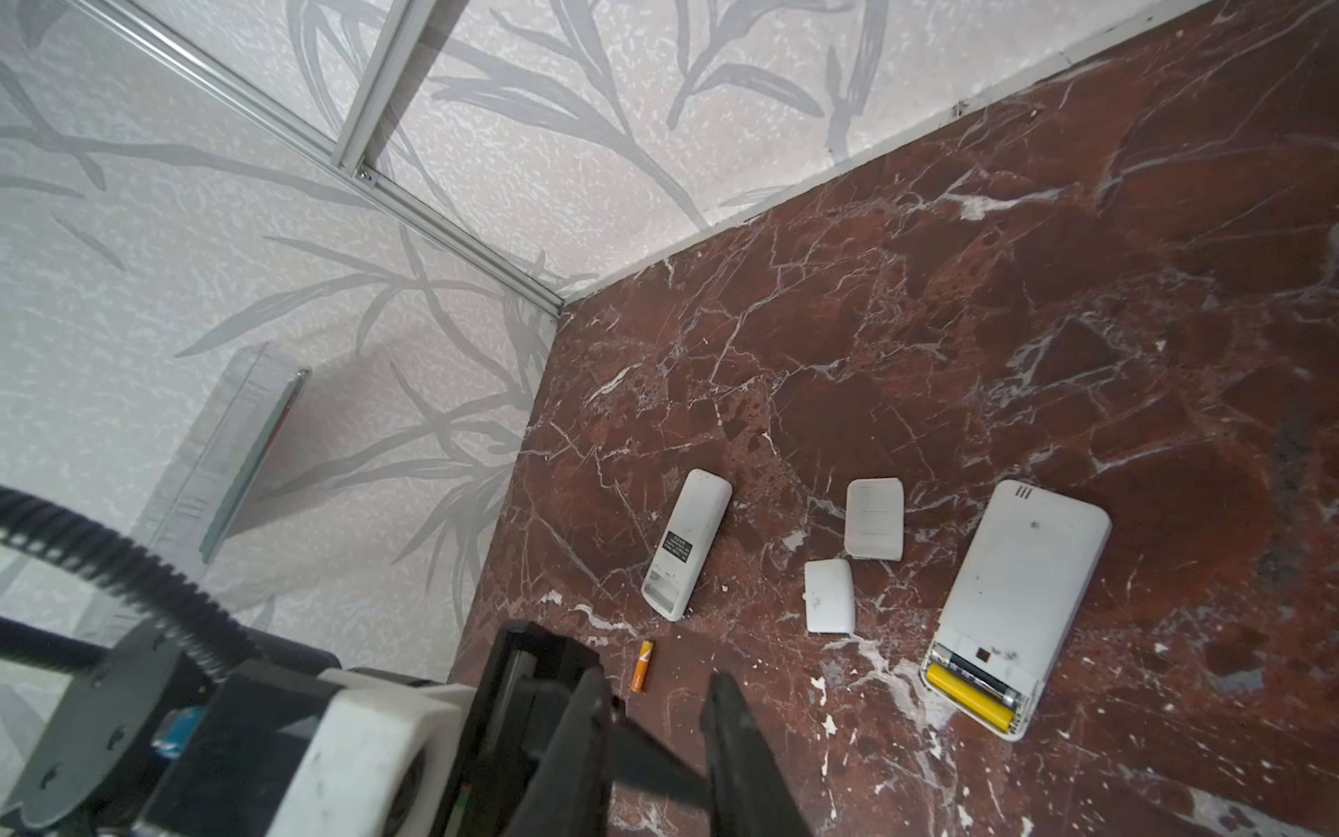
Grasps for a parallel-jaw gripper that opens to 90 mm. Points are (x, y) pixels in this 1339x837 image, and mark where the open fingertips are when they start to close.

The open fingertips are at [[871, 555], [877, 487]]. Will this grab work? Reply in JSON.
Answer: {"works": false, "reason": "too_narrow"}

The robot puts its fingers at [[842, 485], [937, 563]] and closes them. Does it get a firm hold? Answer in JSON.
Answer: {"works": false, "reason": "slips"}

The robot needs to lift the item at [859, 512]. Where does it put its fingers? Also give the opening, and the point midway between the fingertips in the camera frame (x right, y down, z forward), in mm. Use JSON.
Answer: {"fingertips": [[868, 575], [880, 468]], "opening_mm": 76, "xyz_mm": [166, 69, 351]}

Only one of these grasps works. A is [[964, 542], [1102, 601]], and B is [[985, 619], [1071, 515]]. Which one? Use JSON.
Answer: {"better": "A", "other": "too_narrow"}

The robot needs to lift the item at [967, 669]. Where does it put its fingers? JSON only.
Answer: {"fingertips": [[944, 571], [1094, 646]]}

